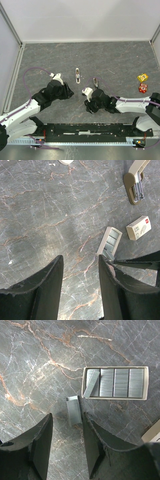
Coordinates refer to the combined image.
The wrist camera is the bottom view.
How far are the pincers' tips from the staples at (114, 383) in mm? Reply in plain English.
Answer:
It measures 57 mm.
